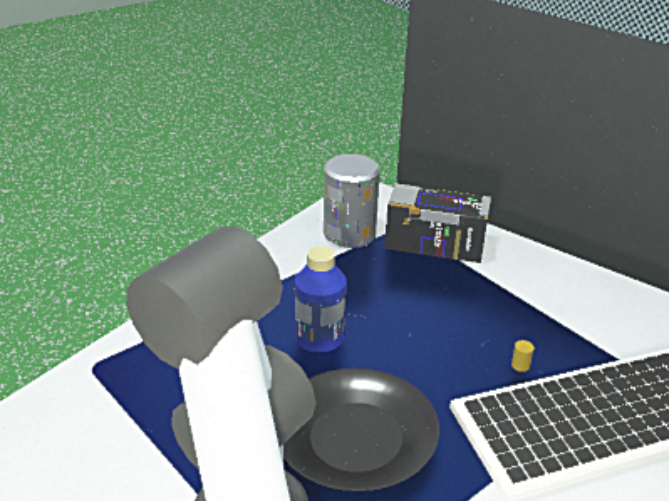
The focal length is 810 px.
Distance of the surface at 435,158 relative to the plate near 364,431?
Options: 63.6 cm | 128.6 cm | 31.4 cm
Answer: 63.6 cm
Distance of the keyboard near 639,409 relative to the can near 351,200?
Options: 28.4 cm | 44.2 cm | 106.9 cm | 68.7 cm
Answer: 44.2 cm
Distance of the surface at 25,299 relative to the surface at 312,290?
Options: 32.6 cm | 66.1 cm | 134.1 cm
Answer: 134.1 cm
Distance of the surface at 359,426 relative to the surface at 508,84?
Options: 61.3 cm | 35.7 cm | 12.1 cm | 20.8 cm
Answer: 61.3 cm
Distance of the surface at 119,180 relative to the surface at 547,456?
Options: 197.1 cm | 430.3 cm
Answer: 197.1 cm
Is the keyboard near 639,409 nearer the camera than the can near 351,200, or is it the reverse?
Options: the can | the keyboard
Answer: the keyboard
